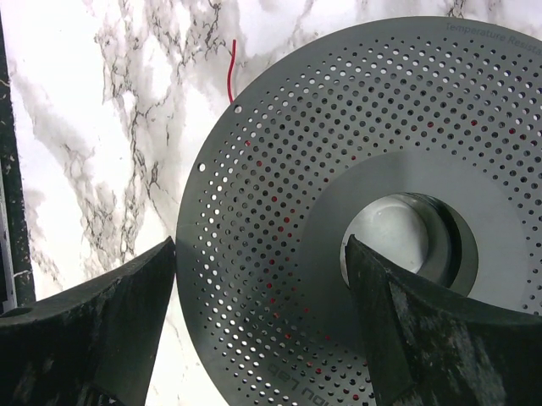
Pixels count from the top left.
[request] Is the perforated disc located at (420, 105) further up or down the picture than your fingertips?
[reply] up
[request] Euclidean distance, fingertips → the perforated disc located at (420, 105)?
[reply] 0.090 m
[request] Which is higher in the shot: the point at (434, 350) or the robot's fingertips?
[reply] the robot's fingertips
